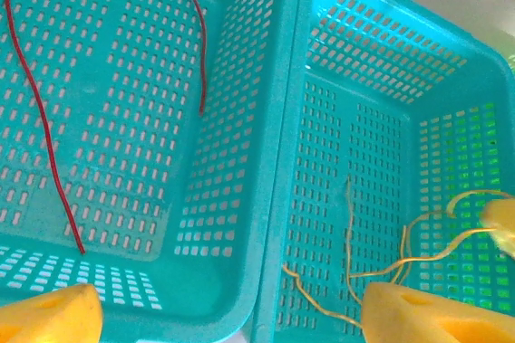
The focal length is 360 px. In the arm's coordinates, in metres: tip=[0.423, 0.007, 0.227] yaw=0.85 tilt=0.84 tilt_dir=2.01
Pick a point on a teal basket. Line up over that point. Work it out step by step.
Teal basket: at (399, 106)
Going straight down, the gripper lands at: (139, 290)
Gap right in the picture ≈ 0.307 m
Gap up in the picture ≈ 0.206 m
Picture right, in the arm's axes = (cos(yaw), sin(yaw)) = (cos(0.85), sin(0.85)) = (0.660, 0.751)
Picture up, in the arm's axes = (-sin(yaw), cos(yaw)) = (-0.751, 0.660)
Move = gap right × picture right + gap up × picture up = 0.307 × (0.660, 0.751) + 0.206 × (-0.751, 0.660) = (0.048, 0.367) m
Goal = tip + move = (0.423, 0.007) + (0.048, 0.367) = (0.471, 0.374) m
Distance to move = √(0.048² + 0.367²) = 0.370 m
Already lined up (within 0.02 m)? 0.370 ≥ 0.02, so no
